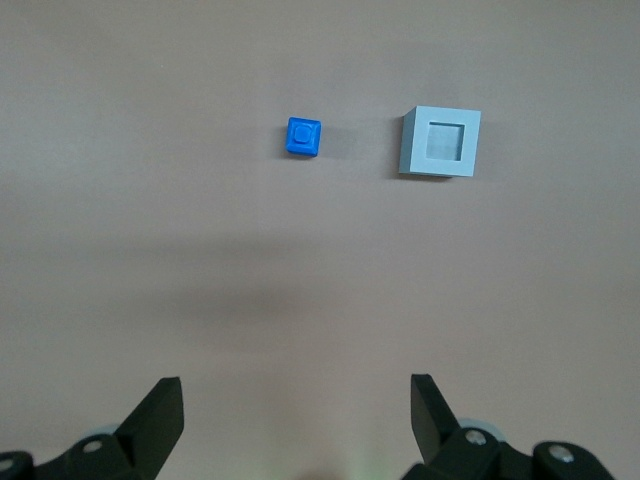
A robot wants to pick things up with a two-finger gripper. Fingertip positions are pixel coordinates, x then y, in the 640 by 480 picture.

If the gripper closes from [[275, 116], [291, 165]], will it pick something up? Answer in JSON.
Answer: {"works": false, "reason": "slips"}

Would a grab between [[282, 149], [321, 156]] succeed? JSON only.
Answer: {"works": true}

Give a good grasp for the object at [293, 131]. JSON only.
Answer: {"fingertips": [[281, 135], [326, 140]]}

